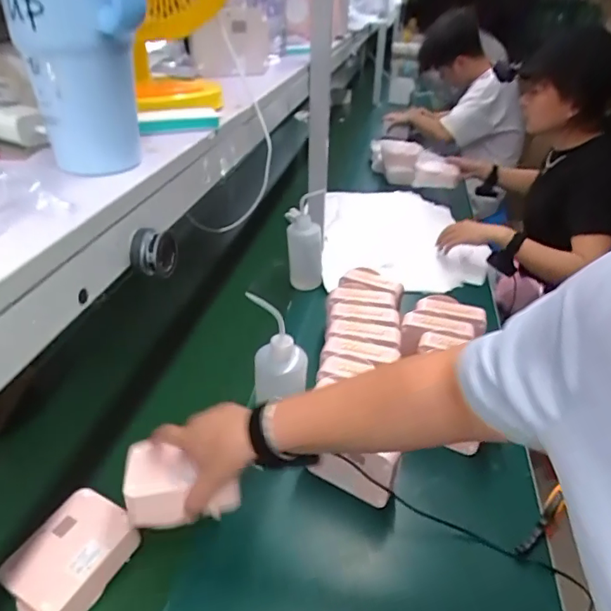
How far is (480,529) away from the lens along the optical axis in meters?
0.668

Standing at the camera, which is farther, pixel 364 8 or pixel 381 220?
pixel 364 8

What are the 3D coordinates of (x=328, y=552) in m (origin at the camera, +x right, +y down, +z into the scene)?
(0.029, 0.324, 0.646)

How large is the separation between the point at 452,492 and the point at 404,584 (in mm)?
137

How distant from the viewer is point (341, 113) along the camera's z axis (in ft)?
7.858

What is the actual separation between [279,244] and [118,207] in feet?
3.778

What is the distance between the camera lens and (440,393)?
1.567ft

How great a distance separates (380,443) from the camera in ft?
1.624

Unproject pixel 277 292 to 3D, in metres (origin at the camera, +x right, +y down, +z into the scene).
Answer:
(-0.060, -0.028, 1.078)

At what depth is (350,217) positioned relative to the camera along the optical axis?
1278mm

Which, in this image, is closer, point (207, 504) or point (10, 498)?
point (207, 504)

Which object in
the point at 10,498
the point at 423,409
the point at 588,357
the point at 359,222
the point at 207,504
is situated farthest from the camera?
the point at 359,222

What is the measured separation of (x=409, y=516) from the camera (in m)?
0.654

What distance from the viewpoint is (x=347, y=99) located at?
2.477 metres

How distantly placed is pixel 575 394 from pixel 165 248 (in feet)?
1.016

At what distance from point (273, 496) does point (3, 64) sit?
0.590 metres

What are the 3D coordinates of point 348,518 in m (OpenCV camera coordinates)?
(0.058, 0.285, 0.659)

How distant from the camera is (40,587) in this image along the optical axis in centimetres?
52.4

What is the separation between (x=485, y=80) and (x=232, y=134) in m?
1.461

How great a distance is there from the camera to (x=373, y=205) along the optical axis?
1.308 metres

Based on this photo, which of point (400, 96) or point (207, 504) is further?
point (400, 96)

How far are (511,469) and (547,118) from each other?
76.7 centimetres

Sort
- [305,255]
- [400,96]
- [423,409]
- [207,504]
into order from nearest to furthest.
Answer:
[423,409] → [207,504] → [305,255] → [400,96]
